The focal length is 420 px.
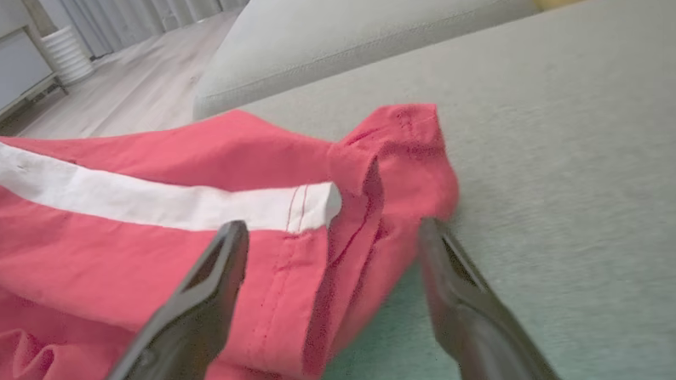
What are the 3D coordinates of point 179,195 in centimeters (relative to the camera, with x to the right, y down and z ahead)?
(-7.1, 0.3, 18.6)

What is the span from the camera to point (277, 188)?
17.3 centimetres

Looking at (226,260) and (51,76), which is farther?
(51,76)

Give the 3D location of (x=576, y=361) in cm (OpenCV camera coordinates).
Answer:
(7.9, 5.7, 13.8)

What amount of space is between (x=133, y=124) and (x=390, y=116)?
191.4 centimetres

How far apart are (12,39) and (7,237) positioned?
10.416ft

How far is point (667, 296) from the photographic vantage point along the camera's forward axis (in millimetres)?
145

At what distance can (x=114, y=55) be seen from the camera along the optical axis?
12.009 ft

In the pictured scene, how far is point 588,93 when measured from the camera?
0.810 feet

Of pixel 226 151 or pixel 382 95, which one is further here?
pixel 382 95

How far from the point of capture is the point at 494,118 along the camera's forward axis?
25.3 centimetres

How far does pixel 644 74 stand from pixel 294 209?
229 mm

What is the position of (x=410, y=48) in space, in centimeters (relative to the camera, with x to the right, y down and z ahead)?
(10.5, -20.5, 61.3)

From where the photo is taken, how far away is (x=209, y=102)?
656 millimetres

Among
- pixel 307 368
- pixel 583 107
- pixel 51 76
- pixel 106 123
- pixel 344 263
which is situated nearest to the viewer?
pixel 307 368

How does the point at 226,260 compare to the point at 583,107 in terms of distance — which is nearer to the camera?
the point at 226,260

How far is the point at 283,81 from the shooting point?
0.631m

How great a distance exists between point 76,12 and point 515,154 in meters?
4.512

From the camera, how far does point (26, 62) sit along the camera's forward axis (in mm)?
2613

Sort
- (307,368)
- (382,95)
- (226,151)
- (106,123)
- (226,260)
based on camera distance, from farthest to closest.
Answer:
1. (106,123)
2. (382,95)
3. (226,151)
4. (307,368)
5. (226,260)

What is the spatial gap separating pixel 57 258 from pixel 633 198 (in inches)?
9.70

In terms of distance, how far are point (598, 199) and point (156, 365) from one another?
0.611 ft

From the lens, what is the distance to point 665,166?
0.615 ft
